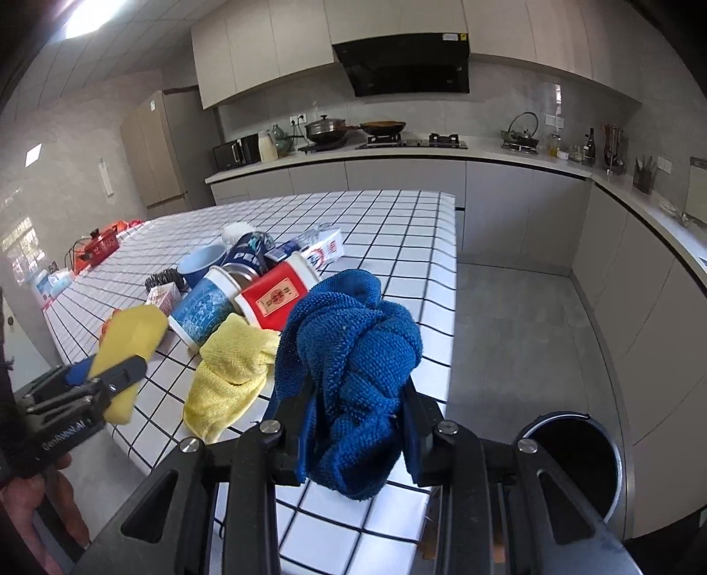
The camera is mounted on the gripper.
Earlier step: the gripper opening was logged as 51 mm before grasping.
### What is the Euclidean distance between the surface at [348, 262] and the blue cloth at [353, 354]?
That's roughly 0.283 m.

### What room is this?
This is a kitchen.

### Need the closer of the surface at [264, 454] and the yellow cloth at [229, 367] to the camera.
The surface at [264, 454] is nearer.

### Calculate the distance from the yellow cloth at [229, 367] to the surface at [264, 454].
About 0.157 m.

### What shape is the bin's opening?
The bin's opening is round.

### Please report the distance between the lens and the blue cloth at [353, 354].
The camera is 0.095 m from the blue cloth at [353, 354].

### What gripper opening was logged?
The logged gripper opening was 51 mm.

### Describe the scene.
A gripper holds a bunched blue cloth above a white tiled table with dark grid lines. A yellow cloth, paper cups and other items are piled on the table. Behind it are pale cabinets, a stove with pans and a dark range hood.

